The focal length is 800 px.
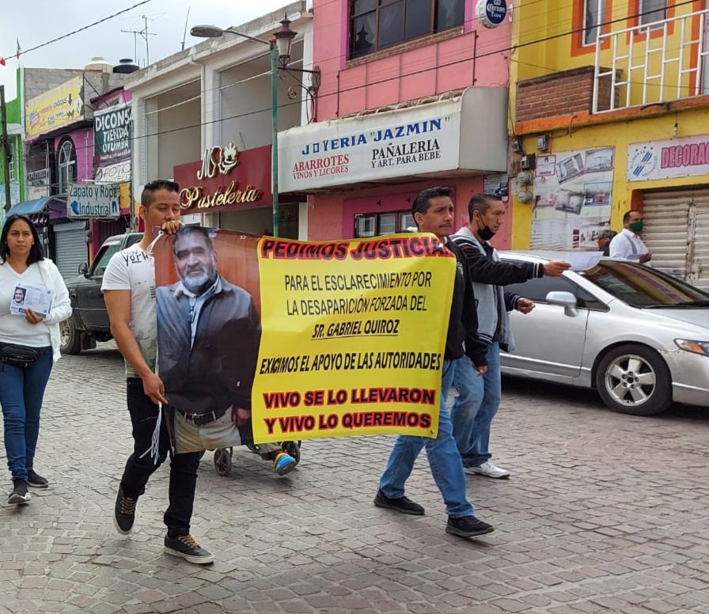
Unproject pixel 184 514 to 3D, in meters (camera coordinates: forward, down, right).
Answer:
(3.69, 0.96, -0.78)

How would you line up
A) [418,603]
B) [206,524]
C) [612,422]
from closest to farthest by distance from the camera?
[418,603] → [206,524] → [612,422]

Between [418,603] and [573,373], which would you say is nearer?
[418,603]

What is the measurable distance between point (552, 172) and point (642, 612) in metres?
10.0

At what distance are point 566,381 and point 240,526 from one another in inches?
179

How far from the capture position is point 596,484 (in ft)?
16.7

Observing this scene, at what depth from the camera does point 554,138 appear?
12412mm

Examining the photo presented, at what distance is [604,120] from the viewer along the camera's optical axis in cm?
1120

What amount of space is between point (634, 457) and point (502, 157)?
27.6 feet

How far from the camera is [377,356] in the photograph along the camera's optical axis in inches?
148

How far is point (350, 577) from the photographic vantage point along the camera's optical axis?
3.55 meters

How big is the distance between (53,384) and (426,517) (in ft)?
20.3

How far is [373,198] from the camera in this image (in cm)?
1639

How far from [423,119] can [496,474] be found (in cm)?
955

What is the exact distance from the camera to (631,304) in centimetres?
759

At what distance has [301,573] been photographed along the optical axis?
11.8 ft

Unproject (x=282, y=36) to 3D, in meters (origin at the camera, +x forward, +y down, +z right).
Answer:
(16.12, -5.46, -1.46)

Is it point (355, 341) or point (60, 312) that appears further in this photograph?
point (60, 312)

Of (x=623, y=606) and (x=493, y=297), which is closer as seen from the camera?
(x=623, y=606)

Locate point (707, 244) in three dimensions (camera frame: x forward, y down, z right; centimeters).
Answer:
(883, -68, 389)

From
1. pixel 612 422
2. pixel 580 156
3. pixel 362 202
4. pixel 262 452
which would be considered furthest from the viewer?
pixel 362 202

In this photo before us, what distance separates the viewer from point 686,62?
8.62 m

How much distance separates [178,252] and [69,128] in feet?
85.4
